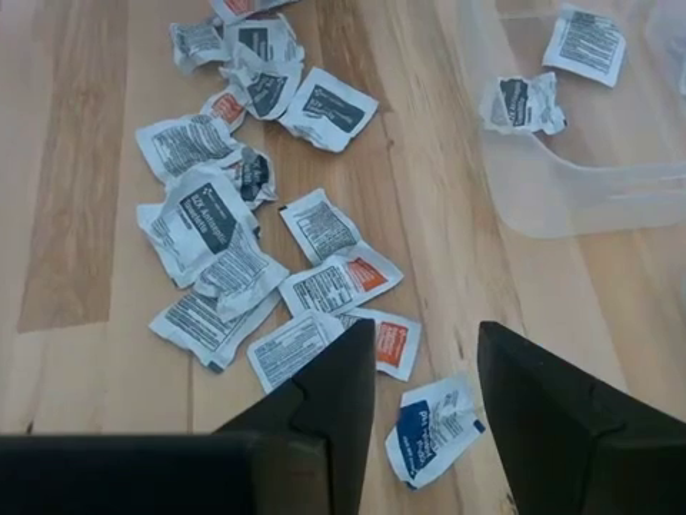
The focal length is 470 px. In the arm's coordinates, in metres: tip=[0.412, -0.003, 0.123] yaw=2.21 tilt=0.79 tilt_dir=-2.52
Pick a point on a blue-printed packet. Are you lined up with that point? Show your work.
Blue-printed packet: at (433, 428)
Where the gripper would land if lowered vertically: (398, 407)
Gap right in the picture ≈ 0.017 m
Gap up in the picture ≈ -0.009 m
Picture right, in the arm's axes = (cos(yaw), sin(yaw)) = (cos(2.21), sin(2.21)) = (-0.597, 0.803)
Picture up, in the arm's axes = (-sin(yaw), cos(yaw)) = (-0.803, -0.597)
Move = gap right × picture right + gap up × picture up = 0.017 × (-0.597, 0.803) + (-0.009) × (-0.803, -0.597) = (-0.003, 0.019) m
Target = tip + move = (0.412, -0.003) + (-0.003, 0.019) = (0.409, 0.016) m
Distance to move = √((-0.003)² + 0.019²) = 0.019 m
Lined up (within 0.02 m)? 0.019 < 0.02, so yes
